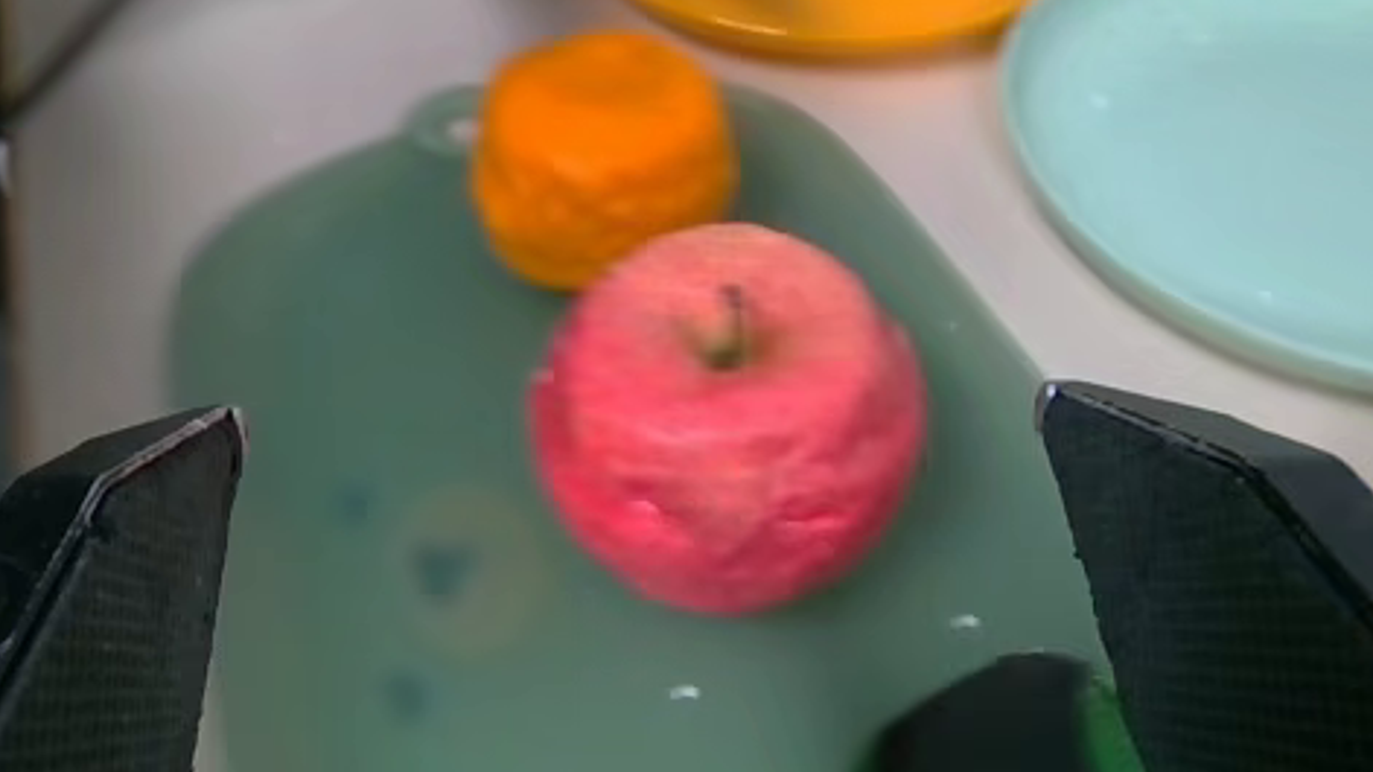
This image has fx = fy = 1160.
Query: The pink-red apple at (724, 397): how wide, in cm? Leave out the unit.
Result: 7.5
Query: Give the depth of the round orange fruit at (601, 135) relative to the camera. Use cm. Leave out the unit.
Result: 27.8
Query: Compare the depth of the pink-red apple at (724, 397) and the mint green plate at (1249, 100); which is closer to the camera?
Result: pink-red apple
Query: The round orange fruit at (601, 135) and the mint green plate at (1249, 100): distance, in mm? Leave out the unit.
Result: 215
